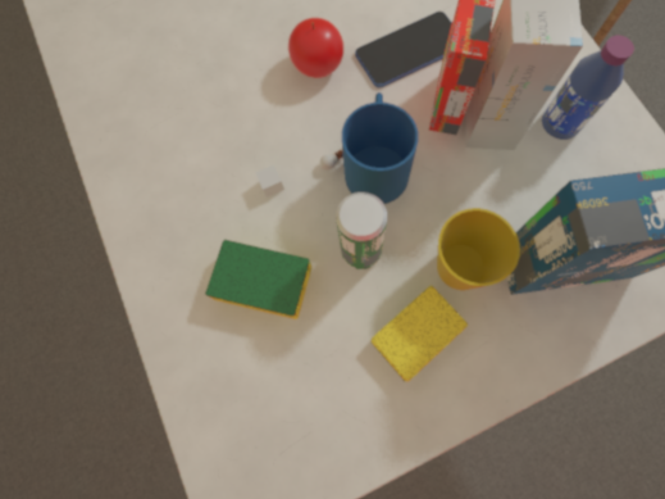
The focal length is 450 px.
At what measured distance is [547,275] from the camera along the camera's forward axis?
45.3 cm

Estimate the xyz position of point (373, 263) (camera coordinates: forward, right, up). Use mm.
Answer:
(565, 53, -18)

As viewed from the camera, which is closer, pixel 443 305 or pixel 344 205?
pixel 344 205

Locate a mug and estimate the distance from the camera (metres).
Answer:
(378,146), 0.625 metres

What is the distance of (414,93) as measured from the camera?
2.134 ft

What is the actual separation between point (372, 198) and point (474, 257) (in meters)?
0.19

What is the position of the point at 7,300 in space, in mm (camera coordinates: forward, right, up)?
(1246, -853, -134)

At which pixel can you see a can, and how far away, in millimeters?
(361, 230), 456 millimeters

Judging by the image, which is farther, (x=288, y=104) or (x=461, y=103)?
(x=288, y=104)

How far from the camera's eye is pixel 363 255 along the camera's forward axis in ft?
1.69

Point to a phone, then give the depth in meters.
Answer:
(405, 49), 0.663 meters

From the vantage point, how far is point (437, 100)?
56.3 centimetres

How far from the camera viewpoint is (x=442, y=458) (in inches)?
42.00

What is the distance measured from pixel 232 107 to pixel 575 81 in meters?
0.46

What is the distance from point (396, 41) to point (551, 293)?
16.67 inches

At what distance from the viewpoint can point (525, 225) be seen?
1.586ft

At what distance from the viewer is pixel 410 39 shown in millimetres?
667

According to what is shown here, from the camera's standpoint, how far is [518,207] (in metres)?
0.59

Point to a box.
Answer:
[636,223]

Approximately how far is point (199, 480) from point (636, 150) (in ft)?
2.31

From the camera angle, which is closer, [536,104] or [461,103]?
[536,104]
